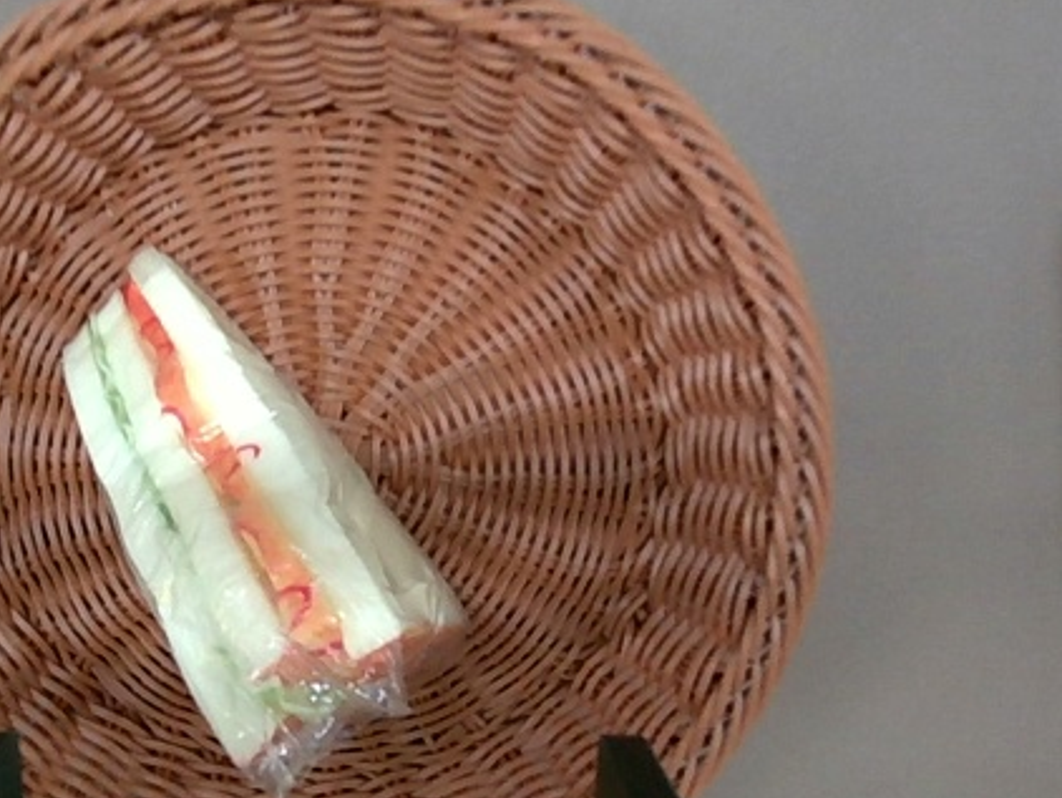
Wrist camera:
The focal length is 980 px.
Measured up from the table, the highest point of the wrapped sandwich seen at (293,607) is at 0.13 m.
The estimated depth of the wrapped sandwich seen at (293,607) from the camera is 0.21 m.
